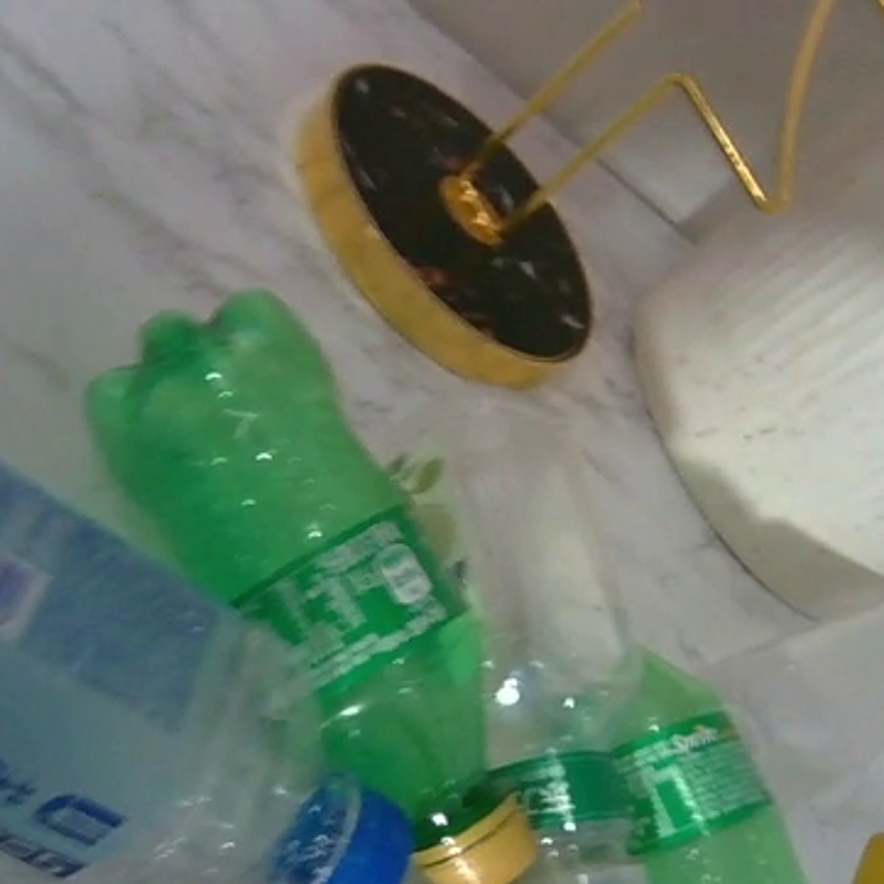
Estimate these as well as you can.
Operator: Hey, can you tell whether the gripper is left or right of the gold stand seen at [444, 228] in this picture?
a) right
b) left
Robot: b
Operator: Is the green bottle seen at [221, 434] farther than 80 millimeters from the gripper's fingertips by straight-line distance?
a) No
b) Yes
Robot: b
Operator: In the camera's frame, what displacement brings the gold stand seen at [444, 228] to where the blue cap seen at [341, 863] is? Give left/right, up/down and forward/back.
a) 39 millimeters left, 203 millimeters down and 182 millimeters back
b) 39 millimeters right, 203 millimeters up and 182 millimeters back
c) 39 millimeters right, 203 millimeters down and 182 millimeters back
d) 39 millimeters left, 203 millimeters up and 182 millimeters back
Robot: a
